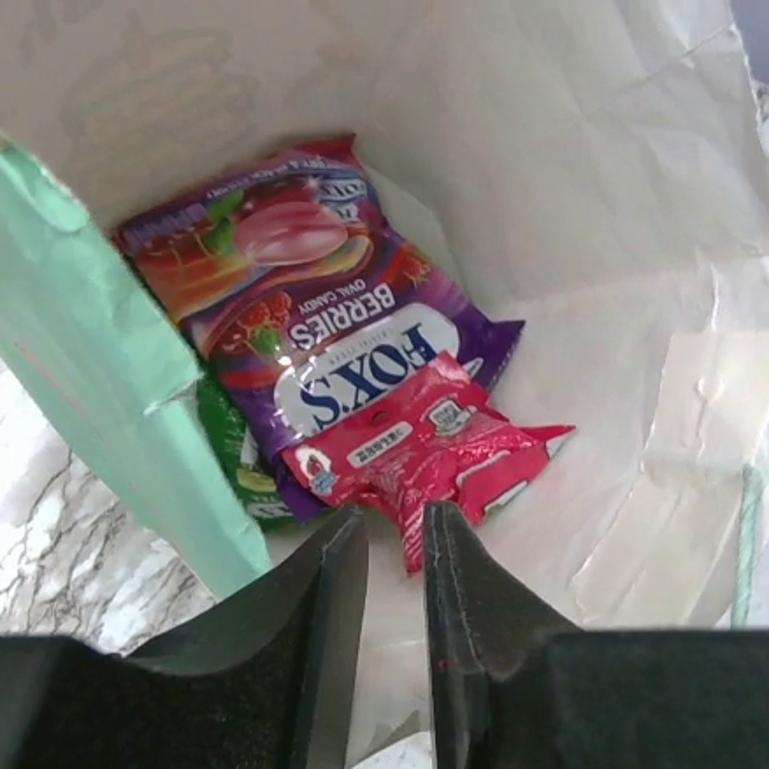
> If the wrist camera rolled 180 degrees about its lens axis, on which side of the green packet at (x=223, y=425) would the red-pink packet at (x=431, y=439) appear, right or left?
left
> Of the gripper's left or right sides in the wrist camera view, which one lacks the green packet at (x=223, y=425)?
right
